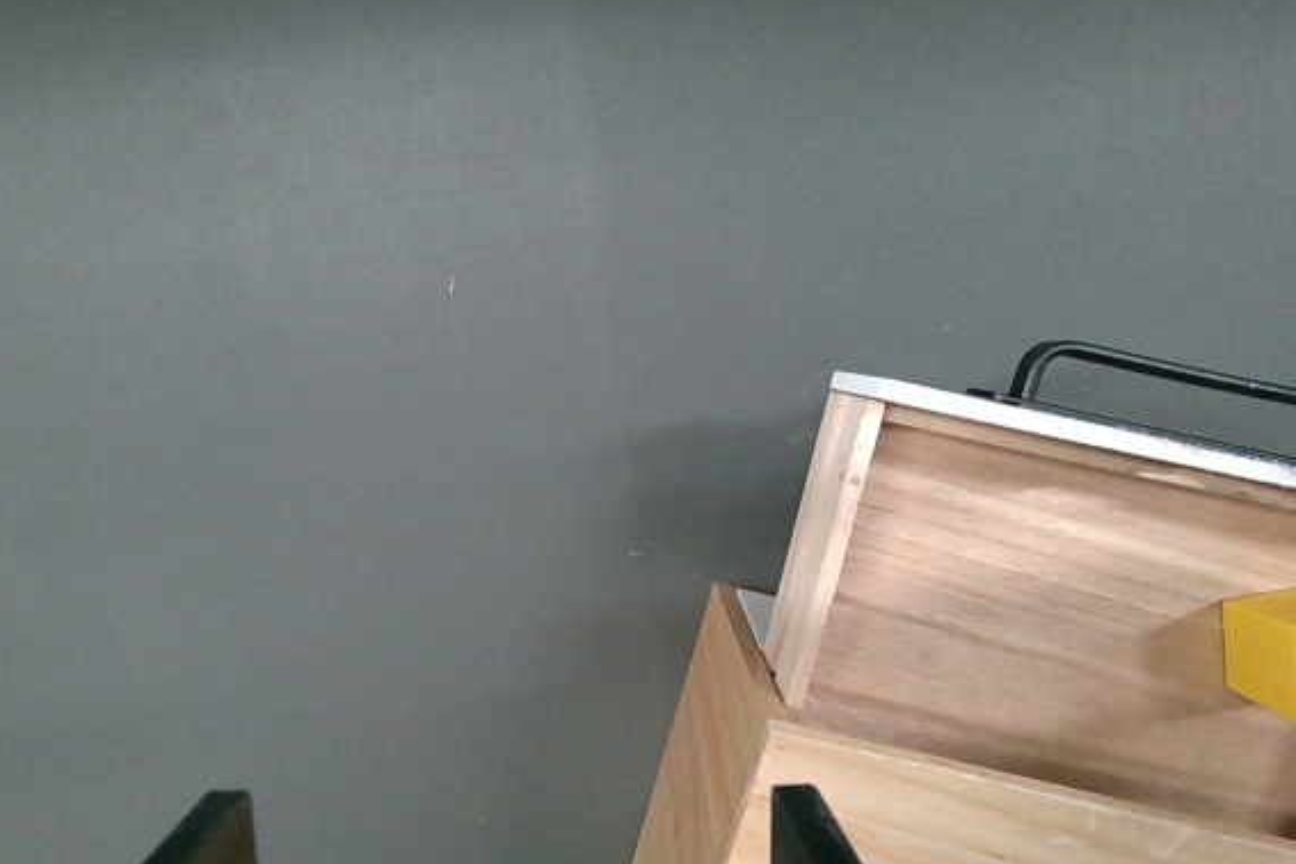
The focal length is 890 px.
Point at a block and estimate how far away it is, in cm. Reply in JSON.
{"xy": [1258, 620], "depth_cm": 42.2}
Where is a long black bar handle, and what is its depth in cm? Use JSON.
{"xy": [1109, 357], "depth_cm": 39.9}
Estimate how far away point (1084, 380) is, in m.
0.545
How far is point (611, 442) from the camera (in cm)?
56.5
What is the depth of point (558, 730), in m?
0.615
